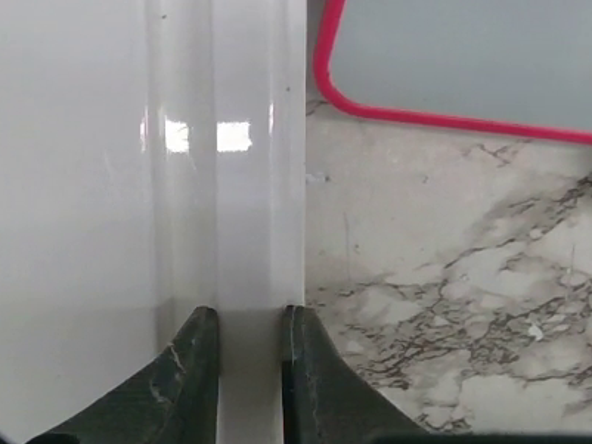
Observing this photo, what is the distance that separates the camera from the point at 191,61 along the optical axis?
5.77 inches

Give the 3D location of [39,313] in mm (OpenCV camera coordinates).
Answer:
(-64, 23, 158)

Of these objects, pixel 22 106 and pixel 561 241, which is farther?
pixel 561 241

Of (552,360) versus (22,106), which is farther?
(552,360)

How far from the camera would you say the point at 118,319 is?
16.1 centimetres

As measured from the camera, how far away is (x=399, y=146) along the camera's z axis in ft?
0.921

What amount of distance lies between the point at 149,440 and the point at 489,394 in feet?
0.852

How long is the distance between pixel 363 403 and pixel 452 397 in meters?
0.227

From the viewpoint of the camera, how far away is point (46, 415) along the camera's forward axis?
0.167m

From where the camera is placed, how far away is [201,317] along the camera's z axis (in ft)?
0.431

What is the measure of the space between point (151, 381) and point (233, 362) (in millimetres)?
65

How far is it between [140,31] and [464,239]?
0.191 m

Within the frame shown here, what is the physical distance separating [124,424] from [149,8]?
97 millimetres

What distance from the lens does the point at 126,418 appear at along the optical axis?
8.1cm

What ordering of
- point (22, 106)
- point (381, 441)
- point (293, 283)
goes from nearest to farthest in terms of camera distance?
point (381, 441) → point (22, 106) → point (293, 283)

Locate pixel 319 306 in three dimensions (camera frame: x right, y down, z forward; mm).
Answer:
(10, 37, 282)

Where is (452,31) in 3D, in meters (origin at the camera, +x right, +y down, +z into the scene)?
(0.055, -0.067, 0.227)

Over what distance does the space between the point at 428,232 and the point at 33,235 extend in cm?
18.2

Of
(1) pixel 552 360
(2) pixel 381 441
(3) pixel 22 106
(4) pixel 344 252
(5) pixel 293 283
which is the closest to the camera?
(2) pixel 381 441

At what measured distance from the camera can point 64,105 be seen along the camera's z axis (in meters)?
0.146

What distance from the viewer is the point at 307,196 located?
0.904ft

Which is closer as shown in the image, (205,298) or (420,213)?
(205,298)

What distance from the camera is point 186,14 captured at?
14.4cm
